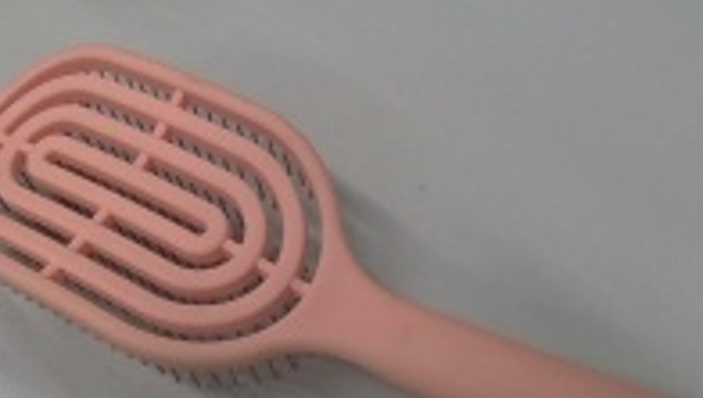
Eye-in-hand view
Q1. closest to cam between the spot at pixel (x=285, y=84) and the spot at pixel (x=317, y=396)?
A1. the spot at pixel (x=317, y=396)

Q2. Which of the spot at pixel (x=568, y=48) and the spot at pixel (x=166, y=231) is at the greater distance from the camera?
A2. the spot at pixel (x=568, y=48)

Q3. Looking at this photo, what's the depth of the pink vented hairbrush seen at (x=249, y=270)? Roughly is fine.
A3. about 19 centimetres

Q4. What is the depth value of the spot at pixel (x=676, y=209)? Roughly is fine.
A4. about 24 centimetres

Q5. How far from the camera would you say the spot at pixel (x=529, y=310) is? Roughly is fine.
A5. about 22 centimetres

